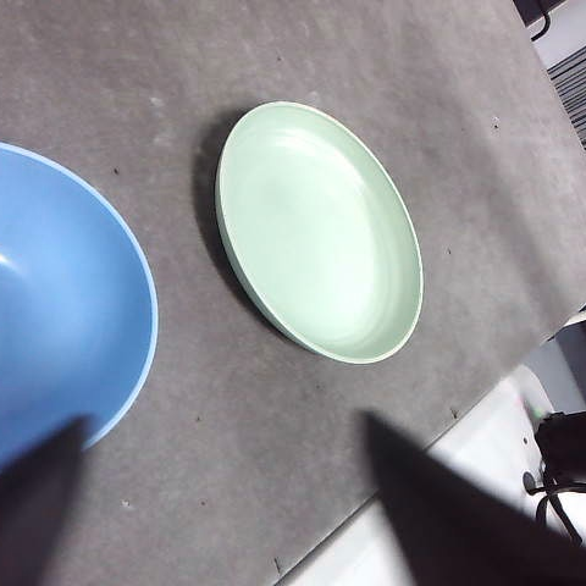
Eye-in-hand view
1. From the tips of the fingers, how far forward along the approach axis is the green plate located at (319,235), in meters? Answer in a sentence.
The remaining forward travel before the fingers are even with the green plate located at (319,235) is 0.300 m.
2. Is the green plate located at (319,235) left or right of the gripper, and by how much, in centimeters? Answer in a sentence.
Lining my fingers up with the green plate located at (319,235) takes a sideways move of 6.9 cm to the right.
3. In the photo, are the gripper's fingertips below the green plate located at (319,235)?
Yes.
